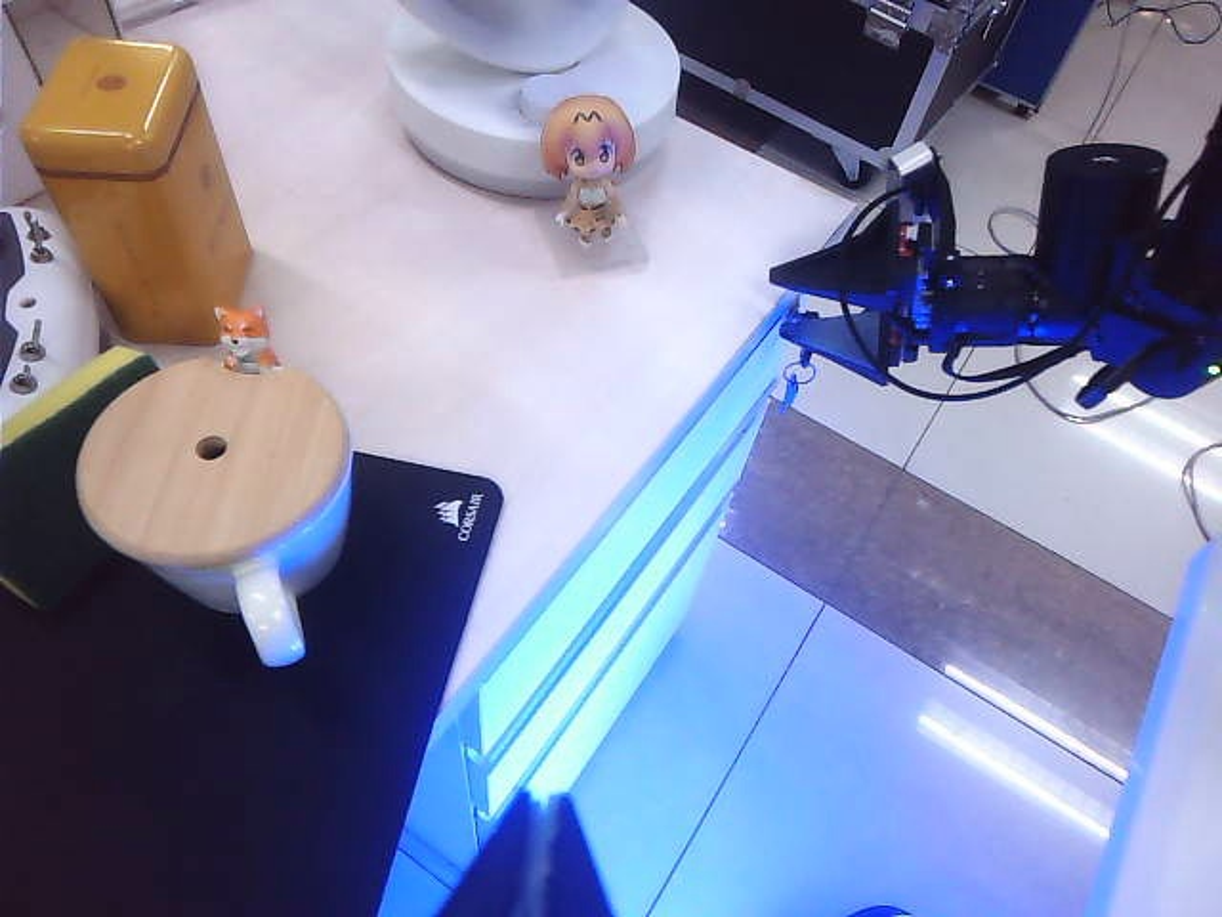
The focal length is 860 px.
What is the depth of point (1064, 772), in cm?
116.2
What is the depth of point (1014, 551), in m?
1.358
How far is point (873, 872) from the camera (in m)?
1.064
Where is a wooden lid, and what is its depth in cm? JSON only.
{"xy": [212, 459], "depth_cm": 36.4}
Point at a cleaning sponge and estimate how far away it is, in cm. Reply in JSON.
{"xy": [60, 478], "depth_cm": 37.3}
